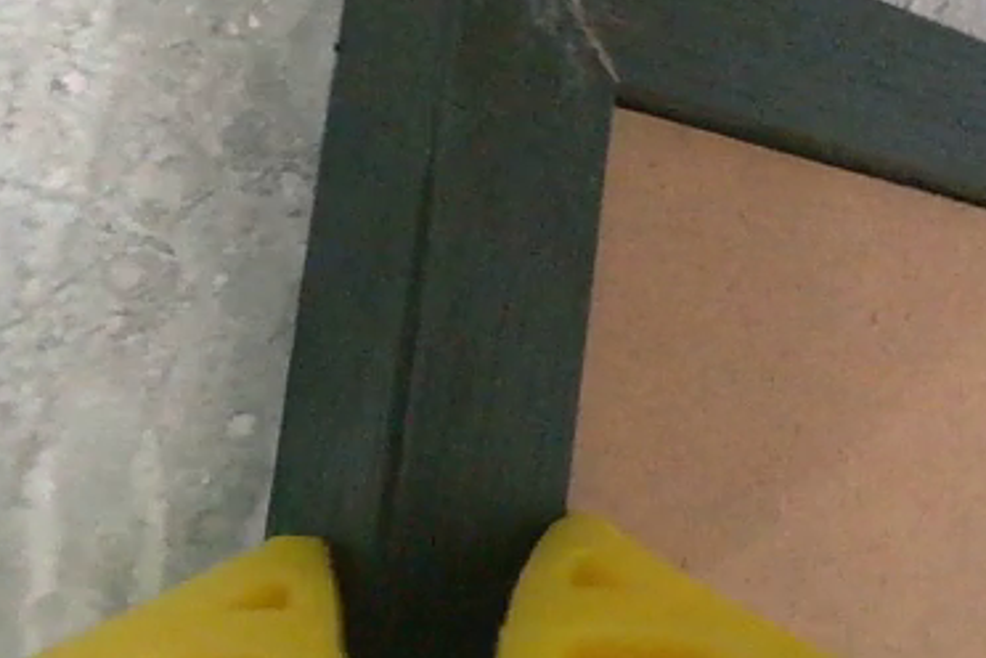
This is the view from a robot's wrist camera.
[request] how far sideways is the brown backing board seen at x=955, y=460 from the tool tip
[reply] Approximately 6.8 cm to the right.
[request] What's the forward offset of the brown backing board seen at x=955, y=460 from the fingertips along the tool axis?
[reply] Still 3.2 cm.
